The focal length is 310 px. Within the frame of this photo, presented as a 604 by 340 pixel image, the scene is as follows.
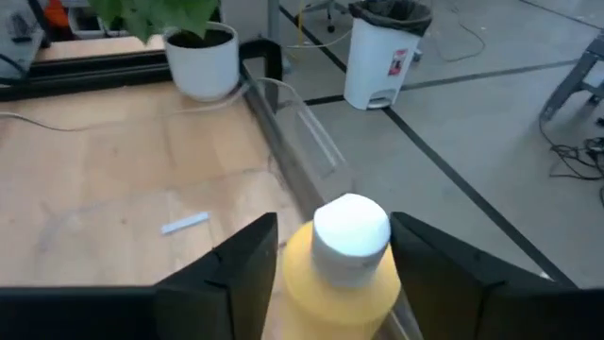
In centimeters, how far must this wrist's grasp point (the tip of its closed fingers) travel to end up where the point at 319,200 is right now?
18.9

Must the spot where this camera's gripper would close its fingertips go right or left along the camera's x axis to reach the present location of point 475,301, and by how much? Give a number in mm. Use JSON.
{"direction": "right", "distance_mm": 24}

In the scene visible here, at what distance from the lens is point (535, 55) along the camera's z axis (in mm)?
2923

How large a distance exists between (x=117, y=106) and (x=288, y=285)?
0.419 metres

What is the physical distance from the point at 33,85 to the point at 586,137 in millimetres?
2786

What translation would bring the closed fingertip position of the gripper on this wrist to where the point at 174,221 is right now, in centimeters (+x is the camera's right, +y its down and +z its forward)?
(-13.6, 3.0, 18.6)

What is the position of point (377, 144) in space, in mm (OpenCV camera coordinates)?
(438, -160, 1785)

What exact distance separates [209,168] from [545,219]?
175.0cm

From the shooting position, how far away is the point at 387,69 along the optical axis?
1802 mm

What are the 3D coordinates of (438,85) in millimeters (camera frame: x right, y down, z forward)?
(1048, -665, 2347)

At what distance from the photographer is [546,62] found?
9.250ft

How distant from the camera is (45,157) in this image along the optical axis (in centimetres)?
34.2

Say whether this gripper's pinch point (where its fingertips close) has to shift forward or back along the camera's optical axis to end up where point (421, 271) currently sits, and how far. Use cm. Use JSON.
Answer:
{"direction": "back", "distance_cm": 2.7}

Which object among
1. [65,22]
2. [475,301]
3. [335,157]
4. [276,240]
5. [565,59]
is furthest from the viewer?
[565,59]

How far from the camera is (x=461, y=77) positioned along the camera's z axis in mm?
2469

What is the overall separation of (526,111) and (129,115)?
2.598 m

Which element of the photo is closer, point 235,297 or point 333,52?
point 235,297

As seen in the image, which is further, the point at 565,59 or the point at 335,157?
the point at 565,59

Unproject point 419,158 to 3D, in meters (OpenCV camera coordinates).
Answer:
(0.663, -0.074, 1.731)

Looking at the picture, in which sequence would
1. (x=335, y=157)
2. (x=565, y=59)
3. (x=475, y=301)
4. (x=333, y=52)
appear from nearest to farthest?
(x=475, y=301)
(x=335, y=157)
(x=333, y=52)
(x=565, y=59)

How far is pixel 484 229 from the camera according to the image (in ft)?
4.645

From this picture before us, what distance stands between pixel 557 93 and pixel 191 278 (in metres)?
2.743

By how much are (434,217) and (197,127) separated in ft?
4.304

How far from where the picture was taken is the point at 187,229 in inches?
11.38

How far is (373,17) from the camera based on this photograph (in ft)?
5.195

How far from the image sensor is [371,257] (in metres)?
0.093

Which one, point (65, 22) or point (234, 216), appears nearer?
point (234, 216)
